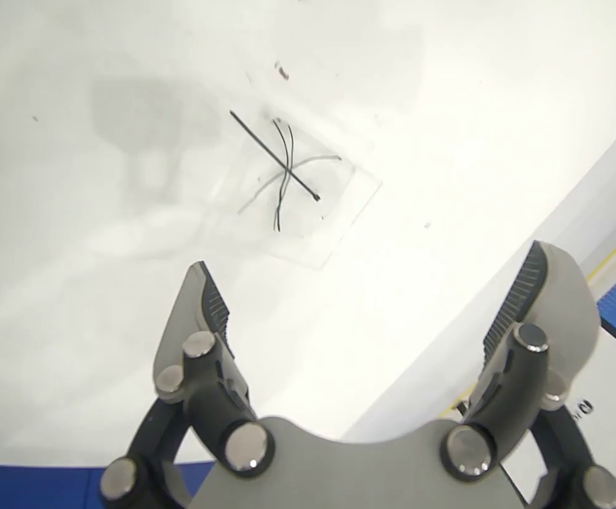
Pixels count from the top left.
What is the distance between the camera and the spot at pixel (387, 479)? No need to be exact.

The camera sees the spot at pixel (387, 479) at a depth of 5 cm.

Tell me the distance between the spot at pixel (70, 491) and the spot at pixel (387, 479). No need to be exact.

The vector from the spot at pixel (70, 491) to the spot at pixel (387, 479) has a length of 57 cm.

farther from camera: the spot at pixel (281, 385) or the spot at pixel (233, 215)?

Of the two, the spot at pixel (281, 385) and the spot at pixel (233, 215), the farther is the spot at pixel (281, 385).

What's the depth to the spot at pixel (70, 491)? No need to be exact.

The distance between the lens and the spot at pixel (70, 491) is 41 cm.

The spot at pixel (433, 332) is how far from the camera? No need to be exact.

The spot at pixel (433, 332) is at a depth of 44 cm.

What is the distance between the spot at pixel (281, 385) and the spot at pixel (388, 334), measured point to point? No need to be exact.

The segment joining the spot at pixel (281, 385) and the spot at pixel (388, 334) has a length of 16 cm.

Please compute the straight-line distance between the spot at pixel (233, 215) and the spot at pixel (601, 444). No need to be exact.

The spot at pixel (233, 215) and the spot at pixel (601, 444) are 297 cm apart.

